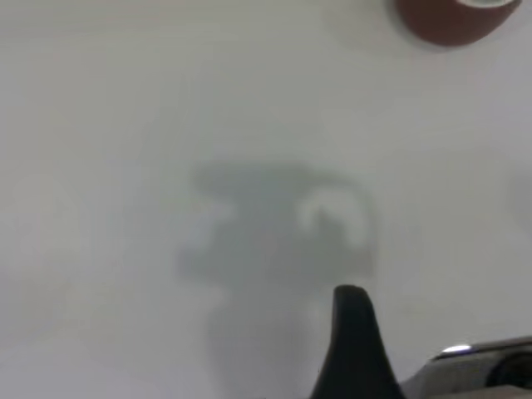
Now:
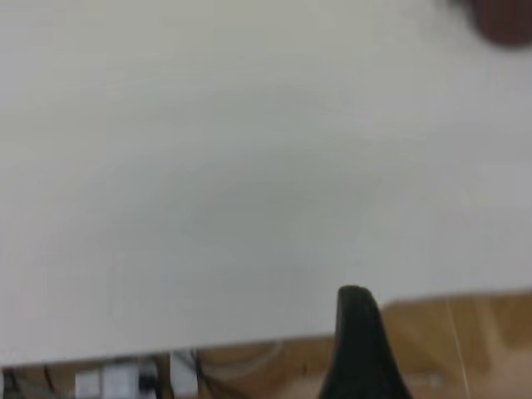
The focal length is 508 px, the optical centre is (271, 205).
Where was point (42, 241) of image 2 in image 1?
[65, 314]
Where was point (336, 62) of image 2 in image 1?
[379, 56]
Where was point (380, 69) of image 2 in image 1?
[436, 61]
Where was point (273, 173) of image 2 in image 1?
[309, 215]
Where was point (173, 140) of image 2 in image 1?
[187, 182]
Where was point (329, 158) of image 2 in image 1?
[374, 191]
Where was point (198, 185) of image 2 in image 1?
[224, 237]
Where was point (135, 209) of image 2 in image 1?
[158, 270]
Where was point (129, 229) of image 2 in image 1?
[156, 294]
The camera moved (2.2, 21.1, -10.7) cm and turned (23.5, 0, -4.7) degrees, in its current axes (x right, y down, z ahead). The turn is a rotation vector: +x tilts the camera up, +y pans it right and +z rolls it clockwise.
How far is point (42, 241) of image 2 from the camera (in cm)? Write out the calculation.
In image 1: (65, 314)
Lens distortion: small
Without the rotation = (65, 314) rotated by (-23.5, 0, 4.7) degrees = (6, 546)
Shift in y = 546 − 241 = 305 px
Pixels from centre = 546 − 205 = 341 px
Depth = (focal length × move down − pixels from centre × move ahead) / shift = (508 × 21.1 − 341 × (-10.7)) / 305 = (10718.8 − (-3648.7)) / 305 = 14367.5 / 305 = 47.1 cm
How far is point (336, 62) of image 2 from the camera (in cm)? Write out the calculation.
In image 1: (379, 56)
Lens distortion: small
Without the rotation = (379, 56) rotated by (-23.5, 0, 4.7) degrees = (379, 278)
Shift in y = 278 − 62 = 216 px
Pixels from centre = 278 − 205 = 73 px
Depth = (focal length × move down − pixels from centre × move ahead) / shift = (508 × 21.1 − 73 × (-10.7)) / 216 = (10718.8 − (-781.1)) / 216 = 11499.9 / 216 = 53.2 cm
